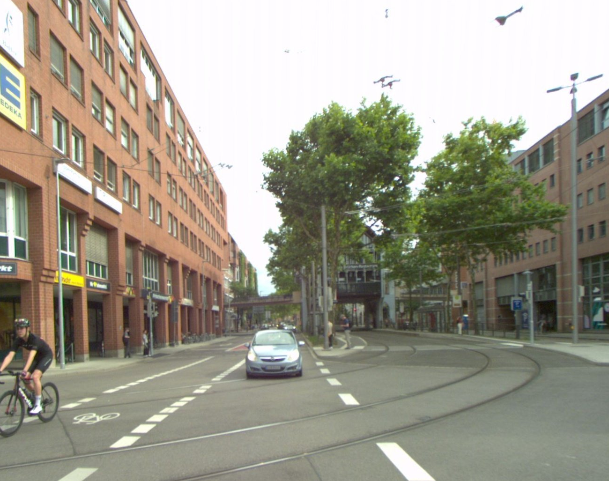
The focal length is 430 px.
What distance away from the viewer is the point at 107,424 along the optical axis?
6552 millimetres

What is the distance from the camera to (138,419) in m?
6.99

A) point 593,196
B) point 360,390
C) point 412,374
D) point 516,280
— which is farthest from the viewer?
point 516,280

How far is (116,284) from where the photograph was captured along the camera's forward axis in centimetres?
2323

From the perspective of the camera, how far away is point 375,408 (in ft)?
27.1

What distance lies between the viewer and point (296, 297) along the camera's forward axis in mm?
71338

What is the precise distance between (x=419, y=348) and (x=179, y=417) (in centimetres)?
2103

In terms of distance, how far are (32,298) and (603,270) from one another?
146 ft

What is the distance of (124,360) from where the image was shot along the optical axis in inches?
832

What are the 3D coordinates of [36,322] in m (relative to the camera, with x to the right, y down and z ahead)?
(-10.80, 3.14, 15.42)

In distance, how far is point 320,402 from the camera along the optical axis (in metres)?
8.72

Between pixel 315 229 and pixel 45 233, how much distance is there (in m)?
21.9

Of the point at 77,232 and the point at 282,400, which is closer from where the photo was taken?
the point at 282,400

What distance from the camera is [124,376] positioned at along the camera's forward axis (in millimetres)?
14411

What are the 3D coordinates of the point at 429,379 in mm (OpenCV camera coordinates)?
(3444, 3964, 12223)

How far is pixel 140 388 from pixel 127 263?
1503 cm

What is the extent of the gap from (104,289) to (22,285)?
6.59 metres

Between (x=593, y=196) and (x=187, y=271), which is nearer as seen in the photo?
(x=187, y=271)

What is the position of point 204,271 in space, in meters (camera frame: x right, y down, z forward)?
(-10.92, 3.23, 44.57)

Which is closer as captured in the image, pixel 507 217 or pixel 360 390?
pixel 360 390

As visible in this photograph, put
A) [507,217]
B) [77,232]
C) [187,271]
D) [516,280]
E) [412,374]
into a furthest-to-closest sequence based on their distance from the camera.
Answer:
[516,280], [187,271], [507,217], [77,232], [412,374]

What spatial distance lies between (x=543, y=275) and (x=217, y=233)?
3845 cm

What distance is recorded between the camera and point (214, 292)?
5204 centimetres
